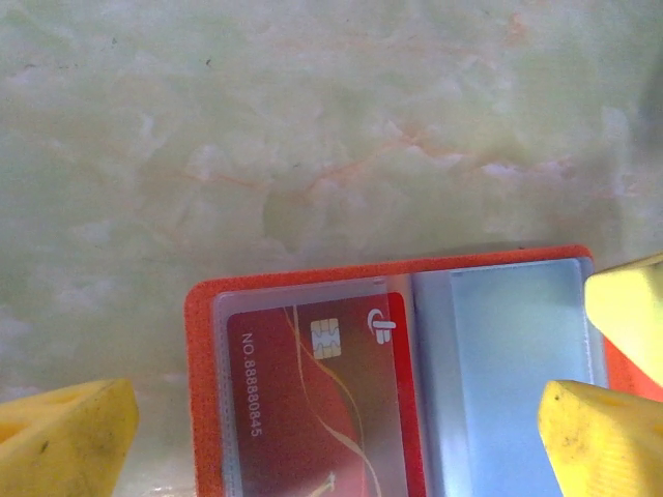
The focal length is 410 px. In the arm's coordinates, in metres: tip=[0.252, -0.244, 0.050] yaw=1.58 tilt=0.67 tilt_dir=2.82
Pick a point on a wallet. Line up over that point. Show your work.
Wallet: pixel (311, 287)
Spot straight below the gripper: (316, 360)
Gap right in the picture ≈ -0.001 m
Gap up in the picture ≈ 0.022 m
Picture right, in the arm's axes = (cos(yaw), sin(yaw)) = (cos(1.58), sin(1.58)) = (-0.009, 1.000)
Picture up, in the arm's axes = (-sin(yaw), cos(yaw)) = (-1.000, -0.009)
Move = gap right × picture right + gap up × picture up = -0.001 × (-0.009, 1.000) + 0.022 × (-1.000, -0.009) = (-0.022, -0.001) m
Target = tip + move = (0.252, -0.244) + (-0.022, -0.001) = (0.230, -0.245) m
Length of the move = √((-0.022)² + (-0.001)²) = 0.022 m
Lined up before the move (within 0.02 m)? 0.022 ≥ 0.02, so no
